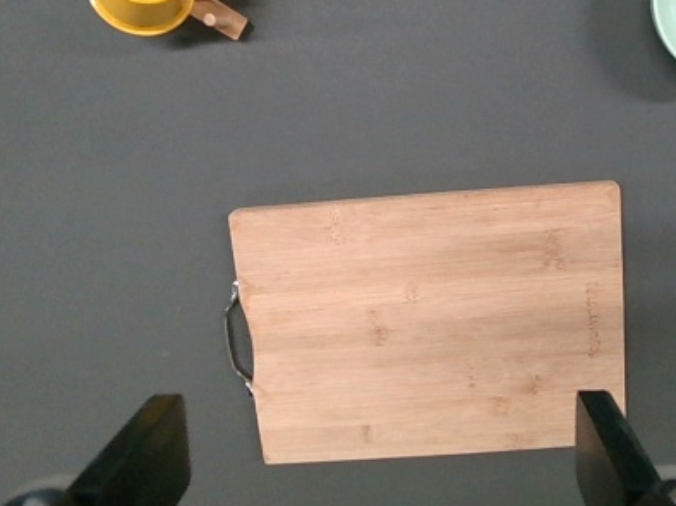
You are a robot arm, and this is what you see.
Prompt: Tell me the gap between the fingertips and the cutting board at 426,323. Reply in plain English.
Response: Distance from the claw tips to the cutting board at 426,323 is estimated at 416 millimetres.

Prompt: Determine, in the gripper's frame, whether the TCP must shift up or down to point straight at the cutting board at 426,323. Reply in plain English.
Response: To aim directly at the cutting board at 426,323, the end effector must shift, in its own frame, down.

